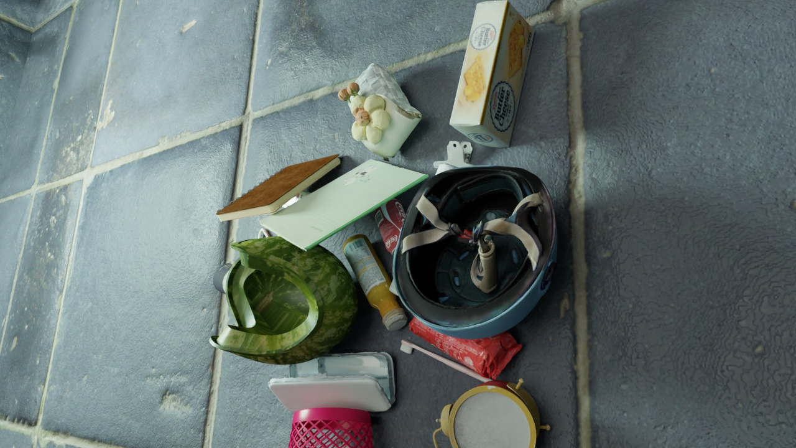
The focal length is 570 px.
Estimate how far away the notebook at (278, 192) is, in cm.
112.0
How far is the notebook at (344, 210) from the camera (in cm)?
98.3
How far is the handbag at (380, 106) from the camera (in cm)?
105.1
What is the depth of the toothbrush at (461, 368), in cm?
90.2
